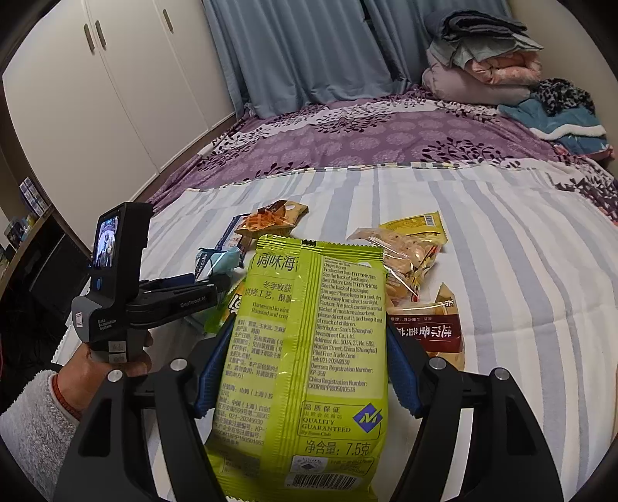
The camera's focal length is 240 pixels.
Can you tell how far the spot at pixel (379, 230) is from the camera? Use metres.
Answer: 0.228 m.
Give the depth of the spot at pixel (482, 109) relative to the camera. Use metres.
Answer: 0.731 m.
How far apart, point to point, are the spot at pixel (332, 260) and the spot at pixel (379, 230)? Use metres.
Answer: 0.128 m.
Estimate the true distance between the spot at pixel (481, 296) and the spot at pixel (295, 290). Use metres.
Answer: 0.182 m.
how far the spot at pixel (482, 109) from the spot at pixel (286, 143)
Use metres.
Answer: 0.944 m.
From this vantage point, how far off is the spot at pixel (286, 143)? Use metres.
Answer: 0.831 m.
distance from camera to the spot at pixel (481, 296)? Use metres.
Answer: 0.176 m.
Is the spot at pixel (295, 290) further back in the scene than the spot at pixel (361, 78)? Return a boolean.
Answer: False
